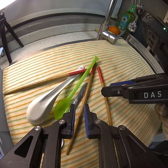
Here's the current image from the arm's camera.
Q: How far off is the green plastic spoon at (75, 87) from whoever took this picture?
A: 14.8 centimetres.
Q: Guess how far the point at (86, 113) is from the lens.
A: 9.5 centimetres.
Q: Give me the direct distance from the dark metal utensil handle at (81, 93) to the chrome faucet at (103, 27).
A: 28.1 centimetres.
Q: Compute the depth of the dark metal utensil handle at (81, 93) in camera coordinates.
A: 15.6 centimetres.
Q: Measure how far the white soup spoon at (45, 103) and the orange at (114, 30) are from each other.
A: 52.8 centimetres.
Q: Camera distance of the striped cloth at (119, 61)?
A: 22.8 centimetres.
